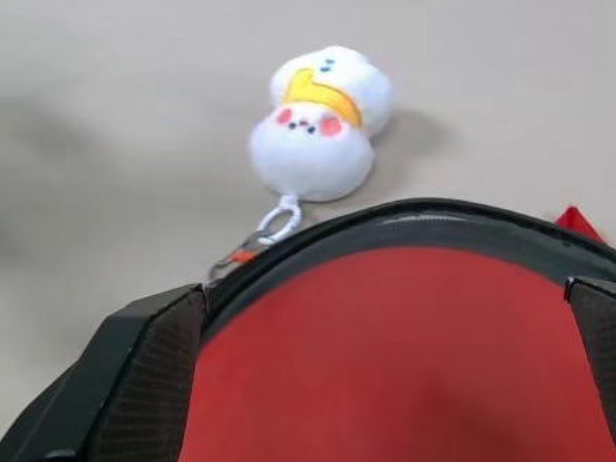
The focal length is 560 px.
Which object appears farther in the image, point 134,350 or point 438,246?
point 438,246

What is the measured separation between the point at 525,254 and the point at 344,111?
9.8 cm

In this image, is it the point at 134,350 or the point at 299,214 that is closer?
the point at 134,350

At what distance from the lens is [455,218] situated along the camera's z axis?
0.213m

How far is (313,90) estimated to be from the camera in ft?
0.804

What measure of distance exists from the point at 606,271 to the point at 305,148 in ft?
0.420

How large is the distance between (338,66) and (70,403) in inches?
8.38

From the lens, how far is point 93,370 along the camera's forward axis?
0.068 meters

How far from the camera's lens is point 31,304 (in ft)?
0.752

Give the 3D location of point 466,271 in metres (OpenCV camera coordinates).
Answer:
(0.059, 0.015, 0.201)

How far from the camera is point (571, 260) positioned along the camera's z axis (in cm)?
19.7

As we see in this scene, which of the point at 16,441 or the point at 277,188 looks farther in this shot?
the point at 277,188

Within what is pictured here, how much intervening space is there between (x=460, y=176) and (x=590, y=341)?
17.0 cm

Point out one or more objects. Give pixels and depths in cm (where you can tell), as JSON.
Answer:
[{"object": "case", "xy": [407, 395]}, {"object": "charm", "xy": [315, 122], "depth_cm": 23.9}]

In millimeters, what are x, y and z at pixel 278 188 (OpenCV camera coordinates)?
(-13, -19, 255)

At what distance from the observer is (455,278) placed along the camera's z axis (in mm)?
200

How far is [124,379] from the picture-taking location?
67mm

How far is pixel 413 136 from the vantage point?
280mm
